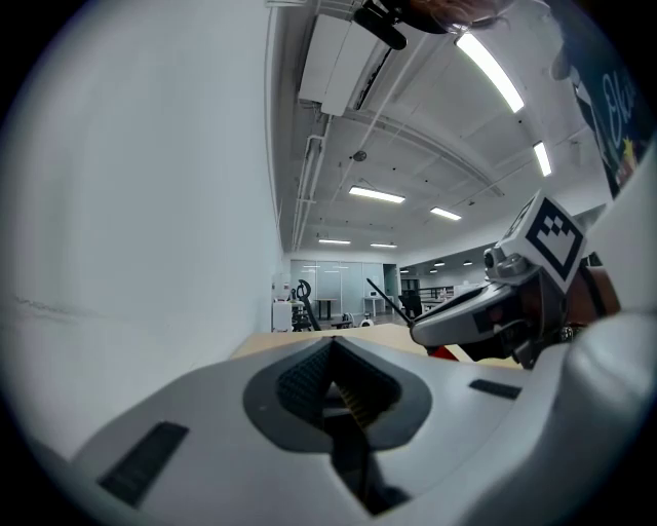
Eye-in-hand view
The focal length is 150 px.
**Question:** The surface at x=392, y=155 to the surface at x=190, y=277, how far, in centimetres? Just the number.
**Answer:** 329.4

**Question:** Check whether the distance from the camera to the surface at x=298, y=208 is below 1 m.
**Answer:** No.

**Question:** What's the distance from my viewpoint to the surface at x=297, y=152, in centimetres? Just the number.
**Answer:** 237.7

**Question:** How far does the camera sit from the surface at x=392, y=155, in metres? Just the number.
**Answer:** 2.412

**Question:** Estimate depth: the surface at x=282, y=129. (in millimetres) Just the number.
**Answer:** 1634

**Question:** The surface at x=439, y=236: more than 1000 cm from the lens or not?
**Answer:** No.

